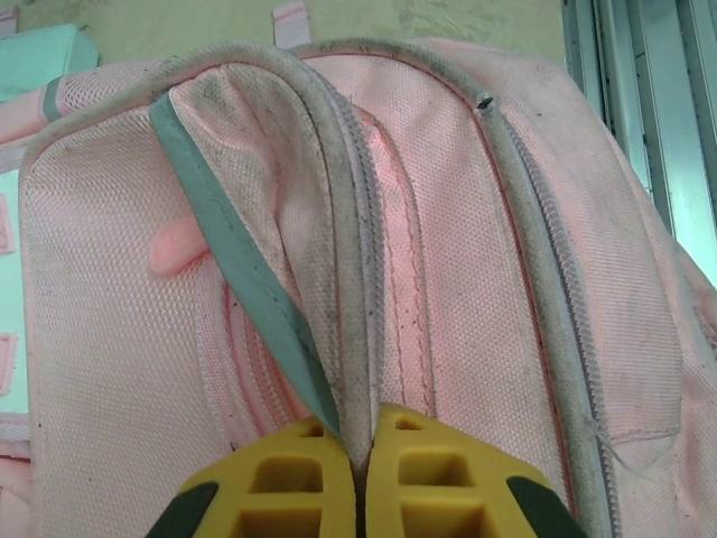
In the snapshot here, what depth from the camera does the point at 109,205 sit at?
0.421 feet

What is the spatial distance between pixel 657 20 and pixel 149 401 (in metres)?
0.359

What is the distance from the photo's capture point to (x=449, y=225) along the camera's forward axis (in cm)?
11.1

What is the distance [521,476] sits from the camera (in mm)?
62

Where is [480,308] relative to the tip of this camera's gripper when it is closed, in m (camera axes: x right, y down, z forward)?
(0.029, -0.025, 0.014)

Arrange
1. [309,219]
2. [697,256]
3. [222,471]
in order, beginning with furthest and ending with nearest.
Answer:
[697,256], [309,219], [222,471]

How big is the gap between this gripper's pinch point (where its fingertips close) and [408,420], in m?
0.015

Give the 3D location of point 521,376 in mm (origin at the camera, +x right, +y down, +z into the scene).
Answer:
(40, 25, 104)

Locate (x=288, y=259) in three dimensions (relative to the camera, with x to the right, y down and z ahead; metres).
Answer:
(-0.015, -0.002, 0.097)

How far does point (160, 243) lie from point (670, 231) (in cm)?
25.8

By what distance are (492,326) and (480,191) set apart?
3.4cm

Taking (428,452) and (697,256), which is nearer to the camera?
(428,452)

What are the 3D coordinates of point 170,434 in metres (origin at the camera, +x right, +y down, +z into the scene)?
(-0.053, 0.048, 0.126)

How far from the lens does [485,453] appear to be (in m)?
0.069

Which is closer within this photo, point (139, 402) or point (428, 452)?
point (428, 452)

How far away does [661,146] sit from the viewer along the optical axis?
255mm

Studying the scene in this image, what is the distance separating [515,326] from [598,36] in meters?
0.278

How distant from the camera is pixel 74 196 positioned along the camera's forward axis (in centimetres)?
13.0

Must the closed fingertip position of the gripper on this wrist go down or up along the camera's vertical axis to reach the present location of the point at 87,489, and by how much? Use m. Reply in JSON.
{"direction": "down", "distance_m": 0.033}

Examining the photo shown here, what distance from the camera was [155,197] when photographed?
0.123m

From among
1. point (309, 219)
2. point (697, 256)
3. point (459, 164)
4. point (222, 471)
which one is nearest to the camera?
point (222, 471)

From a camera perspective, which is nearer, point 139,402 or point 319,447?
point 319,447

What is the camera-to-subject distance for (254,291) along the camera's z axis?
9.8cm

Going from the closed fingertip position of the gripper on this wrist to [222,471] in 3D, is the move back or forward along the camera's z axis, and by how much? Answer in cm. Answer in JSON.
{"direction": "back", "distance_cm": 2.7}

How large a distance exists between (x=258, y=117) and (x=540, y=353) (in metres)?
0.087

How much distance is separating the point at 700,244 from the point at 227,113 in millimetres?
255

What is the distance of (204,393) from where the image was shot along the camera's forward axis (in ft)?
0.396
